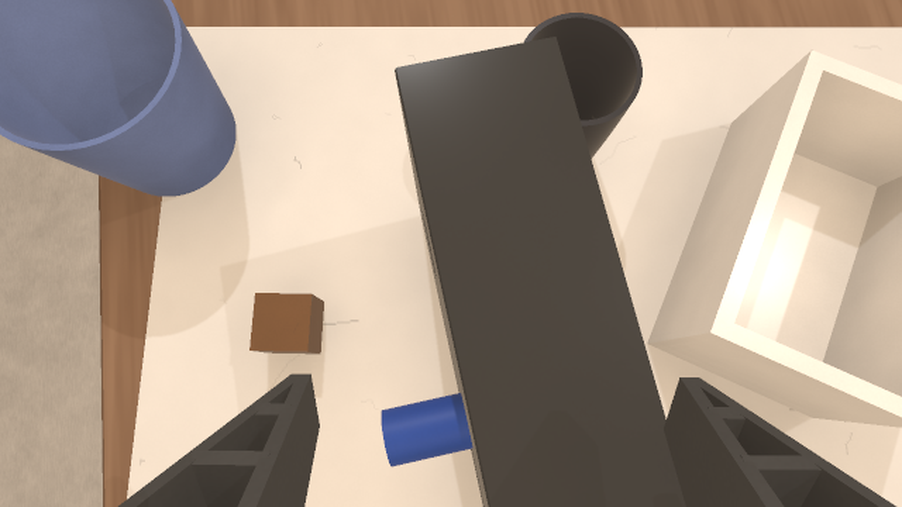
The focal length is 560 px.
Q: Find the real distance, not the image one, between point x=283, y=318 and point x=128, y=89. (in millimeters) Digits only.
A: 139
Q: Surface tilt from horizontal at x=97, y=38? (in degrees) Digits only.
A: 84
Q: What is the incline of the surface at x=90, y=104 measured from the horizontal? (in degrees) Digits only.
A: 84
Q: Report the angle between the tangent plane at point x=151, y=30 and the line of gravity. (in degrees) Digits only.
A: 6
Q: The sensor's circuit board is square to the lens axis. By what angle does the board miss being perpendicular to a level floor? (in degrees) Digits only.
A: 78
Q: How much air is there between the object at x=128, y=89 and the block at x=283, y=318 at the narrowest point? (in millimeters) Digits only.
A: 62
